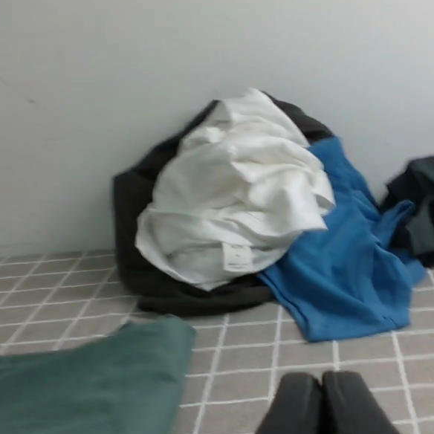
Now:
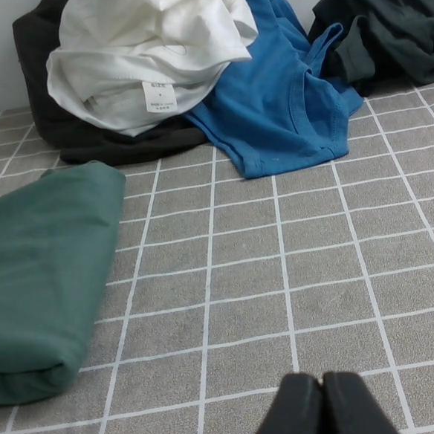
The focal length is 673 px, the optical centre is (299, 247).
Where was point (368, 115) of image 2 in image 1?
[431, 287]
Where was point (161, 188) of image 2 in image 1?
[227, 343]
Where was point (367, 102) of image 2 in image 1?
[430, 274]
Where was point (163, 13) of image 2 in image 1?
[251, 184]
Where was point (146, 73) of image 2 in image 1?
[227, 236]
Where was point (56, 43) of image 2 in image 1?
[149, 199]
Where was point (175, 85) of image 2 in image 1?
[252, 247]
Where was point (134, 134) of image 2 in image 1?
[208, 288]
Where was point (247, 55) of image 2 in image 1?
[322, 226]
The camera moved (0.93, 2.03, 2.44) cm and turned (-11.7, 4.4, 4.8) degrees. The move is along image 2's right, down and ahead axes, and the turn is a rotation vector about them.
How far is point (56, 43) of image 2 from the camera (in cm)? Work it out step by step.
In image 1: (149, 199)
Lens distortion: small
Corrected for the turn = (149, 199) rotated by (11.7, -4.4, -4.8) degrees = (78, 70)
Disparity in y = 70 - 43 = 27 px
Pixels from centre = 70 - 247 = -177 px
Depth = (focal length * move down - pixels from centre * move ahead) / disparity = (673 * 2.03 - (-177) * 2.44) / 27 = (1366.19 - (-431.88)) / 27 = 1798.07 / 27 = 66.6 cm
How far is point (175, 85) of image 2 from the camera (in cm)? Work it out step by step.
In image 1: (252, 247)
Lens distortion: small
Corrected for the turn = (252, 247) rotated by (11.7, -4.4, -4.8) degrees = (192, 113)
Disparity in y = 113 - 85 = 28 px
Pixels from centre = 113 - 247 = -134 px
Depth = (focal length * move down - pixels from centre * move ahead) / disparity = (673 * 2.03 - (-134) * 2.44) / 28 = (1366.19 - (-326.96)) / 28 = 1693.15 / 28 = 60.5 cm
